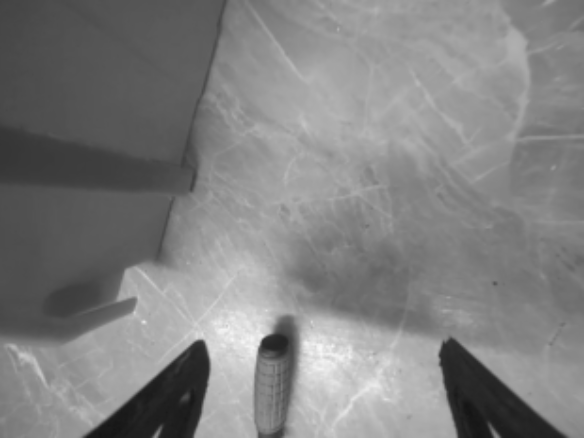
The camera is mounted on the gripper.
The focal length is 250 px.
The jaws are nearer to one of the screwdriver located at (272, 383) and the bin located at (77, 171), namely the screwdriver.
